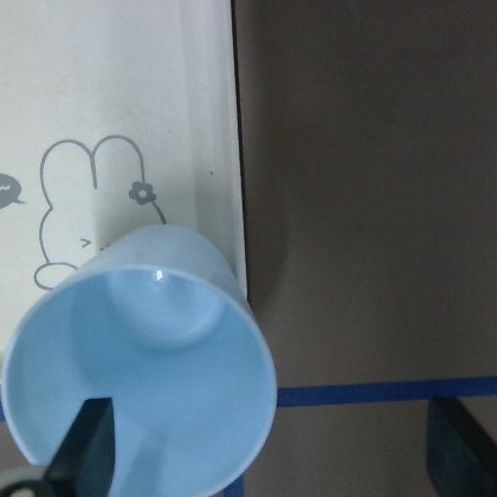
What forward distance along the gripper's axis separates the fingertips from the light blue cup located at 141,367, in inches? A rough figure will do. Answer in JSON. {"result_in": 2}
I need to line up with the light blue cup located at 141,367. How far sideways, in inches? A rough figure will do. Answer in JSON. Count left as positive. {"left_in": 2}
